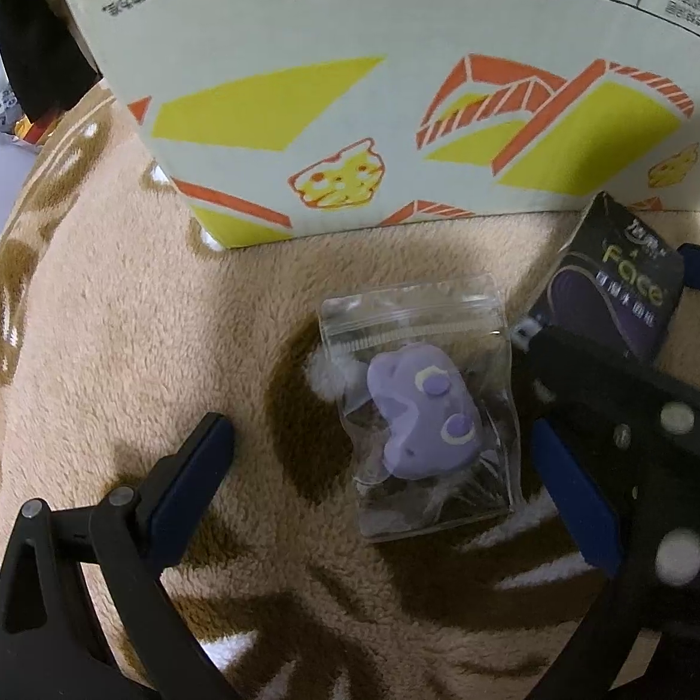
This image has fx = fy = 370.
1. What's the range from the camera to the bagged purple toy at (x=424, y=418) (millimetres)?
Roughly 101mm.
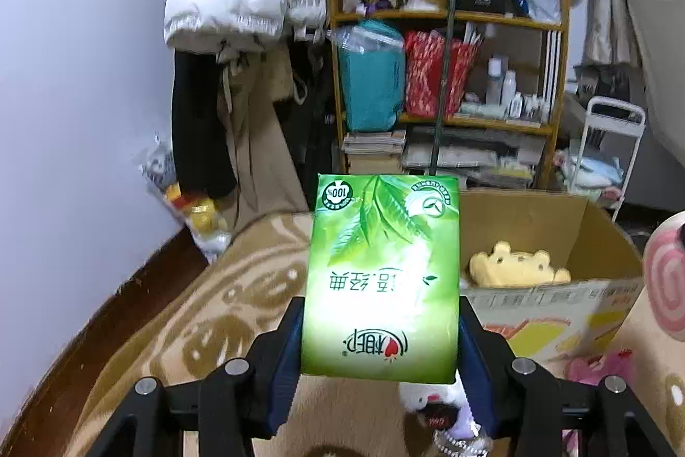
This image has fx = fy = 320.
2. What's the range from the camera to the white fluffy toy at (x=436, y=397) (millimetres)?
Roughly 212mm.
